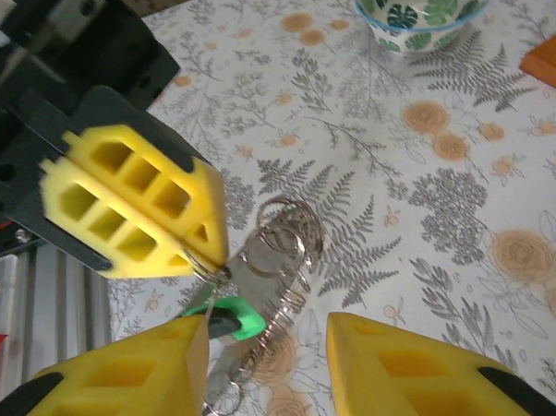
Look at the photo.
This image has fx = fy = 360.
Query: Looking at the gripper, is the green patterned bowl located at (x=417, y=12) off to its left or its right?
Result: Right
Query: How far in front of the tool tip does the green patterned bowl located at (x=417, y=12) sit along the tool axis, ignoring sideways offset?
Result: Approx. 14.9 inches
